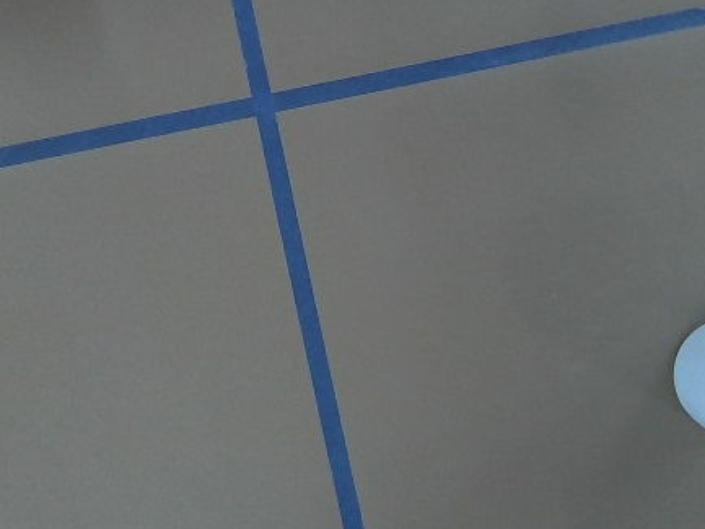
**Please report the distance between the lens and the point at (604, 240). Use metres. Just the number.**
0.384

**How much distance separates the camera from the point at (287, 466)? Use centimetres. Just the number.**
38.3

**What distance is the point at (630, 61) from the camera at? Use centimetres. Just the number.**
38.3

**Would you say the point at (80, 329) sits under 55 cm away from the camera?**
yes

